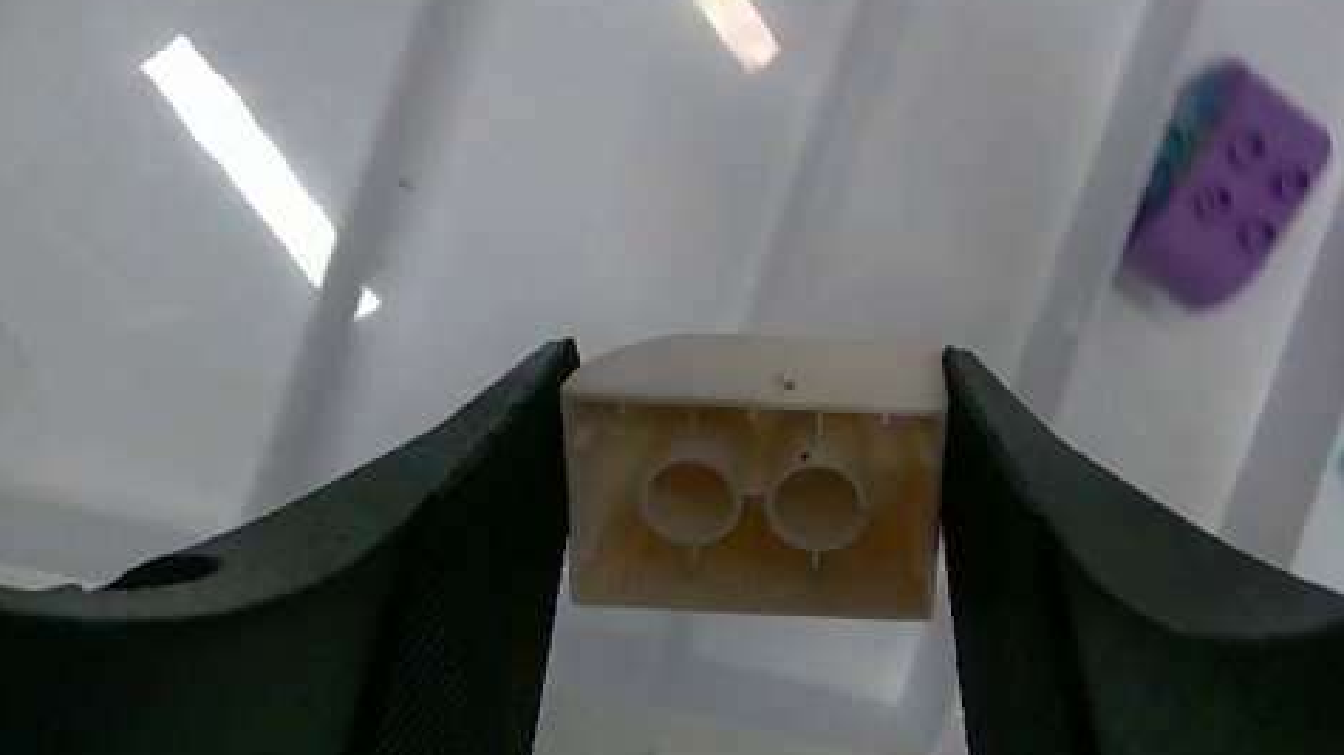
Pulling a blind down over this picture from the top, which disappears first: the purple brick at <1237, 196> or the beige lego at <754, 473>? The purple brick.
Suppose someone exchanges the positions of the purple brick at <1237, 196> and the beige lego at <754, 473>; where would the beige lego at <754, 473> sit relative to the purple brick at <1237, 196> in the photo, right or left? Right.
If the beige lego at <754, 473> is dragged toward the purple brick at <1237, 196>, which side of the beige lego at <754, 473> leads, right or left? Right.
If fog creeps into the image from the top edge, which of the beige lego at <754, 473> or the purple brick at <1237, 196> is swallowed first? The purple brick.
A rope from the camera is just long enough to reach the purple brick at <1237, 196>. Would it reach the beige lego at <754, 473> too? Yes.
